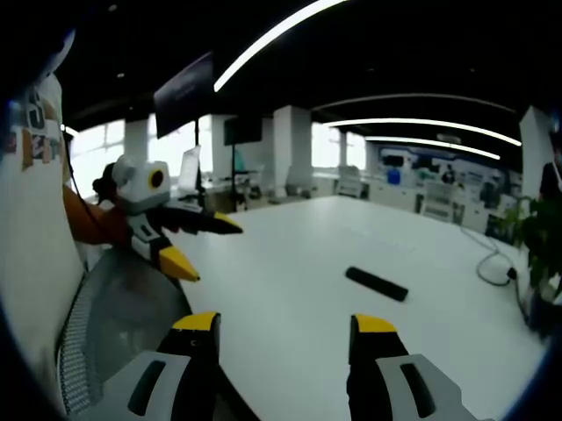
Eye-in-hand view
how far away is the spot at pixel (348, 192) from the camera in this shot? It's roughly 3.096 metres from the lens.
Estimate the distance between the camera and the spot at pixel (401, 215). 0.873 metres.
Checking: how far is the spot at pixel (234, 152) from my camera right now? The depth is 1.946 metres.
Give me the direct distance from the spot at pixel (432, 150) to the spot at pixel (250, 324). About 5.201 metres.
